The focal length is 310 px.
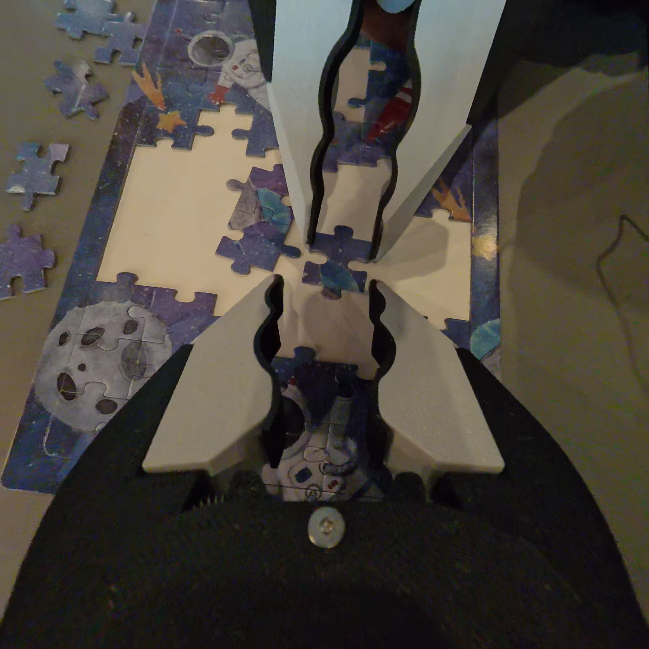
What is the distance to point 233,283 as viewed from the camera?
0.16 metres

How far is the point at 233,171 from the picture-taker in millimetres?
171

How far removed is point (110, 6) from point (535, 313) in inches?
12.32

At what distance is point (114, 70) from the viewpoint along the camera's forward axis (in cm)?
18.7

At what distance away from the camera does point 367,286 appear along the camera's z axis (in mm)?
155

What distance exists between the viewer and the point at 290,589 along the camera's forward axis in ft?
0.15

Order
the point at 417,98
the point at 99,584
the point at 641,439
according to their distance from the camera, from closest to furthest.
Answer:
the point at 99,584
the point at 417,98
the point at 641,439

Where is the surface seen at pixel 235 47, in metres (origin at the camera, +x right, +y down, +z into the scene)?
(-0.054, -0.170, 0.187)

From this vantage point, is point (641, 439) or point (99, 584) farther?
point (641, 439)

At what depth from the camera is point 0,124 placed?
0.18 m

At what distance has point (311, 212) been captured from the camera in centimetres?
13.5

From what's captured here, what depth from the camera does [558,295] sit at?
5.99 inches

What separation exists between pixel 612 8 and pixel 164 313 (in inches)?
12.82

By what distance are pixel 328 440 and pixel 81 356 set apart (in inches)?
4.86

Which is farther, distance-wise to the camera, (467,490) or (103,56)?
(103,56)

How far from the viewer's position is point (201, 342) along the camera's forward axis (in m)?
0.10

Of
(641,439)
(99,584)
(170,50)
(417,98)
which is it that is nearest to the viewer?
(99,584)

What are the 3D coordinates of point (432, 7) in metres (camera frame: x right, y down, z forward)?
(0.033, -0.096, 0.091)

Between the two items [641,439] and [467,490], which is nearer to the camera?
[467,490]

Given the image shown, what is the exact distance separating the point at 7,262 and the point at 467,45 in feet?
0.74

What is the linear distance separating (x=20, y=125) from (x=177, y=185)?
0.336ft

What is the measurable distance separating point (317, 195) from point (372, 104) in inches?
3.62

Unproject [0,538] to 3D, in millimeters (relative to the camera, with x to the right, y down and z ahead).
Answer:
(-135, 89, 138)
